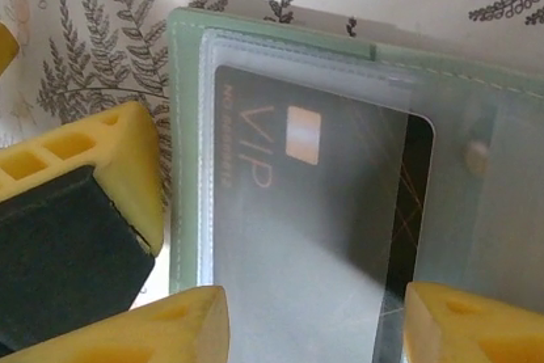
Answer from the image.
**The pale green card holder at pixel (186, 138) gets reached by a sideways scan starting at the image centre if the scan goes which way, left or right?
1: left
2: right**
1

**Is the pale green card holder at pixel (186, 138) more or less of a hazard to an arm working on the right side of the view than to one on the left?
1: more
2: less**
2

